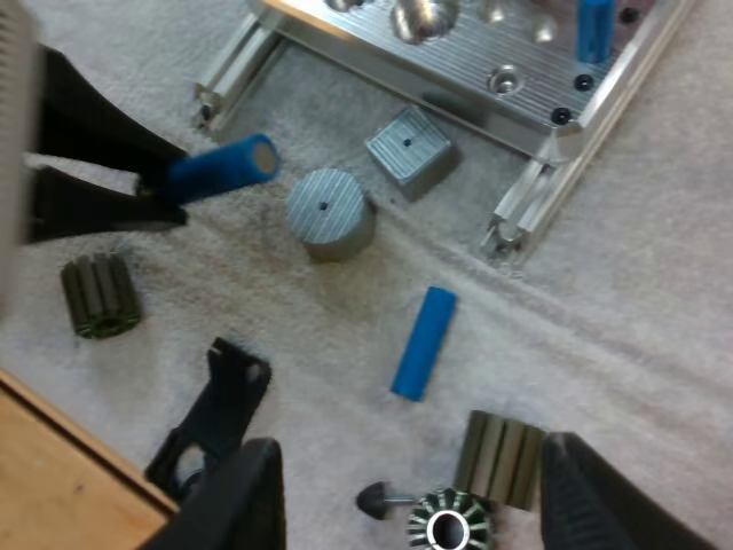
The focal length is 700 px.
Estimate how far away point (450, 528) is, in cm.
33.6
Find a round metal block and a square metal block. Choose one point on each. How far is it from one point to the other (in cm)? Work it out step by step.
Round metal block: at (329, 209), depth ≈ 41.2 cm
Square metal block: at (416, 155), depth ≈ 40.8 cm
Gap in the image plane ≈ 6.0 cm
Depth gap = 41.2 - 40.8 = 0.4 cm
Total distance = √(gap in the image plane² + depth gap²) = √(6.0² + 0.4²) = 6.0 cm
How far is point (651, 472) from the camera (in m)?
0.352
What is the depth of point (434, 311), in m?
0.391
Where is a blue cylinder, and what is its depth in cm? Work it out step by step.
Position in the image: (439, 304)
Edges: (404, 396), (444, 290)
Size in pixels = √((444 - 404)² + (396 - 290)²) = 113 px
Real size ≈ 6.4 cm
Distance = focal length × real size / size in pixels = 700 × 6.4 / 113 = 39.6 cm
